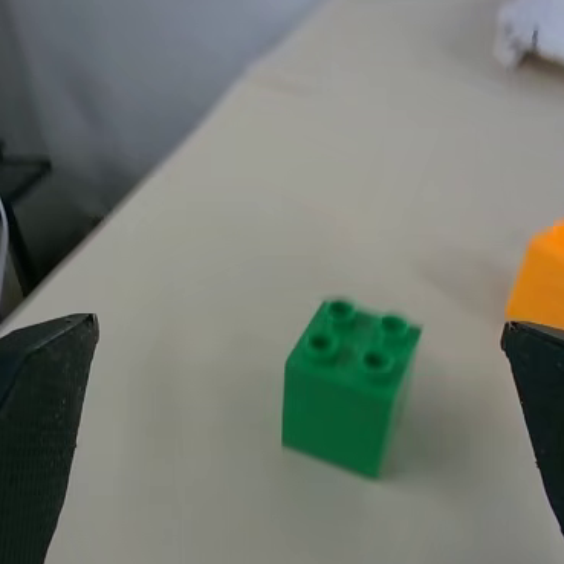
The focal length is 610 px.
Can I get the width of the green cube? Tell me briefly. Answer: 3.4 centimetres, roughly.
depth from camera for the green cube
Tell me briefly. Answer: Somewhere near 17.4 centimetres.
